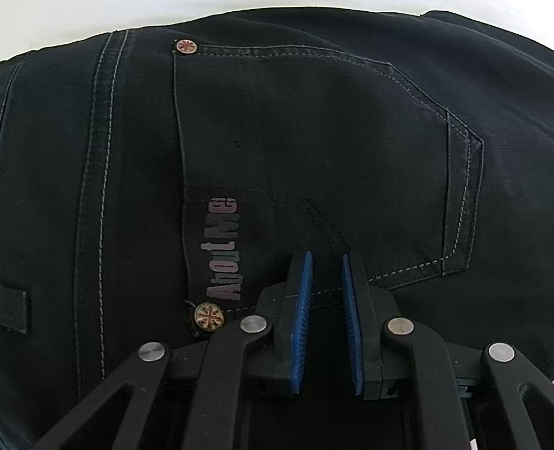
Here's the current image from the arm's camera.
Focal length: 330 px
back pocket pixel:
(324, 165)
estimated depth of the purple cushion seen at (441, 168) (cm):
No purple cushion in this image.
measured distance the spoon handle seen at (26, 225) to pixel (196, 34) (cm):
Not in this picture.
pixel (105, 263) depth estimate (cm):
10.5
pixel (213, 199) / pixel (393, 361) distance (cm):
8.1
